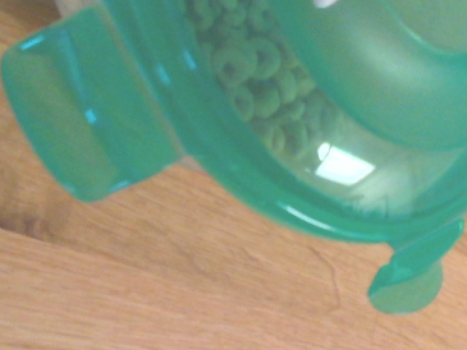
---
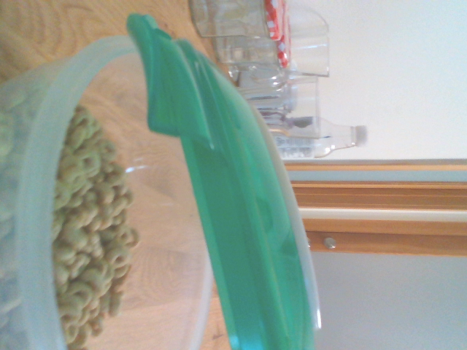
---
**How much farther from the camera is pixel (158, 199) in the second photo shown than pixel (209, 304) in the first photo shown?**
12.1 centimetres

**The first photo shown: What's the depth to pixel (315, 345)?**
31.0 centimetres

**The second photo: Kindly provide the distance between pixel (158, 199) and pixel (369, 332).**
132.3 centimetres

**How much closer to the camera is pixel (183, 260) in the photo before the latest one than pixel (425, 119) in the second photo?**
76.8 centimetres

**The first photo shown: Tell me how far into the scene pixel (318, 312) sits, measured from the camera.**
31.1 centimetres

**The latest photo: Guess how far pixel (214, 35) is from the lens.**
54.0 centimetres

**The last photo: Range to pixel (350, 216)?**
148.1 centimetres

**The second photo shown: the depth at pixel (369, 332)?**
149.9 centimetres

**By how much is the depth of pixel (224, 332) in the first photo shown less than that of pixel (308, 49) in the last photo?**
42.8 centimetres

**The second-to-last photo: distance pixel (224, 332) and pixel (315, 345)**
4.6 centimetres

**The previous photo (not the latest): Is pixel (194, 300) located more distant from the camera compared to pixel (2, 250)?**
yep

